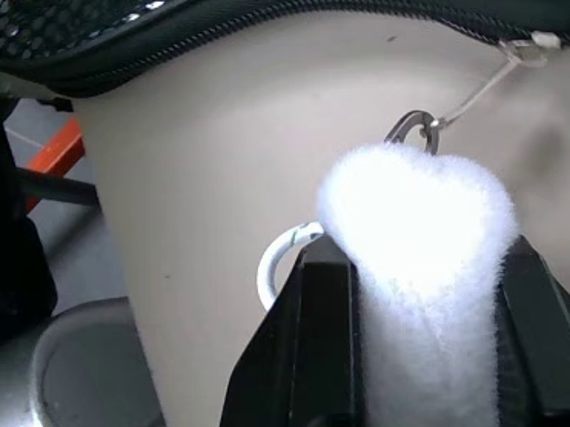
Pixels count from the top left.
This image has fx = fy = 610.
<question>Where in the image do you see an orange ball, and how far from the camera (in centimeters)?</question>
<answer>no orange ball in this image</answer>
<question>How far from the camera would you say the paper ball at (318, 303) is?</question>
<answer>not in frame</answer>
<question>Is the white fluffy ball at (415, 223) at less than 20 centimeters from the camera? Return a boolean.</question>
<answer>true</answer>
